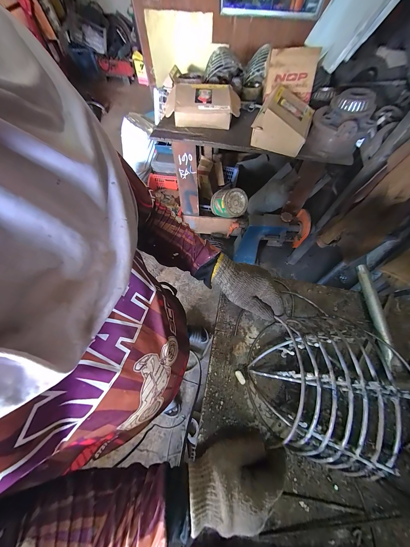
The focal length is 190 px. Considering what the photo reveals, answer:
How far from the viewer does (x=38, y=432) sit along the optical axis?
0.157m

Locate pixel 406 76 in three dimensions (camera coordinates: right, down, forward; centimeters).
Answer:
(106.2, -103.7, 98.3)

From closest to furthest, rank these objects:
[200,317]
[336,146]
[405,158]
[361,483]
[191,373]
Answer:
[361,483]
[405,158]
[336,146]
[191,373]
[200,317]

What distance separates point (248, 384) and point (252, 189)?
1.786 metres

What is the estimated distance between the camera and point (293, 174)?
3.469 ft

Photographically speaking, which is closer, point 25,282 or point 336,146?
point 25,282

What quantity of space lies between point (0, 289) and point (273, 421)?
41.5 cm

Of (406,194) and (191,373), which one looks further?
(191,373)

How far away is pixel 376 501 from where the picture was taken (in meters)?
0.291

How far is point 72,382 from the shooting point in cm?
18.5

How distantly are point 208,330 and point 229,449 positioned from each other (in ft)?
3.192

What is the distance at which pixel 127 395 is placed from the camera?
22.6 cm

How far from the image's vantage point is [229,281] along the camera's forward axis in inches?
13.83

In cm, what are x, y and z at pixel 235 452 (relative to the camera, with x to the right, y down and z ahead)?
(4.4, 25.6, 26.6)

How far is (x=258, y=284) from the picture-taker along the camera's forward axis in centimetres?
33.8

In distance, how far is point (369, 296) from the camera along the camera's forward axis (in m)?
0.389

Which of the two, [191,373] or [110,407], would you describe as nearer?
[110,407]

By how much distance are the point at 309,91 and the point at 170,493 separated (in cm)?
135.2

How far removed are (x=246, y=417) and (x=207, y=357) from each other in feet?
2.870

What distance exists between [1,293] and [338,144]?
1048 millimetres

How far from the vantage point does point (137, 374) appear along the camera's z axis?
23.3cm

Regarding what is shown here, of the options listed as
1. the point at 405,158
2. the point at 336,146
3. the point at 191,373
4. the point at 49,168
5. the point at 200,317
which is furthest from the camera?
the point at 200,317

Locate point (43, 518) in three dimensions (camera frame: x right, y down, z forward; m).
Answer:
(-0.171, 0.259, 0.198)
